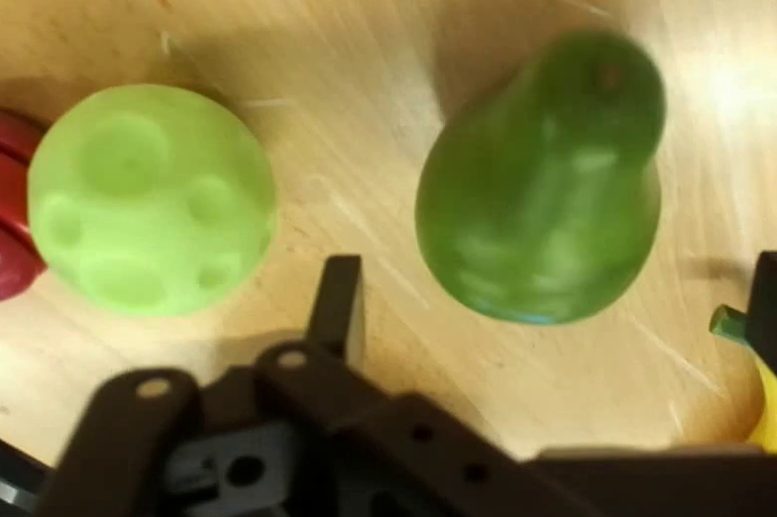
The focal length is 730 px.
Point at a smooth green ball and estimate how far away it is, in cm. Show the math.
Pixel: (152, 204)
Edges: (151, 85), (151, 314)
Size in the image = 314 - 85 = 229 px
Real size: about 6.0 cm
Depth = focal length * real size / size in the image = 730 * 6.0 / 229 = 19.1 cm
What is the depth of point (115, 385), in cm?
10.5
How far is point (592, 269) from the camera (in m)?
0.172
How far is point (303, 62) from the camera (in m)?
0.208
